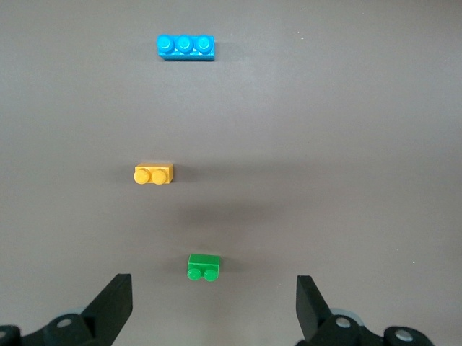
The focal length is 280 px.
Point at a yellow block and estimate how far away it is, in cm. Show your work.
Position in the image: (148, 173)
Edges: (134, 173), (172, 173)
Apparent size = 172 − 134 = 38 px
Real size ≈ 6.7 cm
Distance = focal length × real size / apparent size = 280 × 6.7 / 38 = 49.4 cm
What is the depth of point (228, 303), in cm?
62.6
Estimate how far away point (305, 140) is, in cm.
54.8
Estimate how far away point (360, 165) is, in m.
0.563
